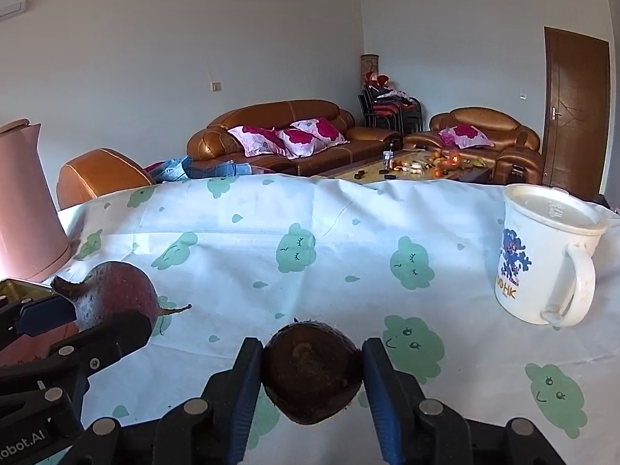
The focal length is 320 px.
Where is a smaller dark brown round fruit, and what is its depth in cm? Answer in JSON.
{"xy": [310, 366], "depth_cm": 11.1}
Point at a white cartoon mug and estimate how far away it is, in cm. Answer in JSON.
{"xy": [544, 283], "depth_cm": 19.3}
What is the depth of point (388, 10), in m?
3.255
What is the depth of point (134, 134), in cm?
213.4
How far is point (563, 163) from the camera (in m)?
2.775
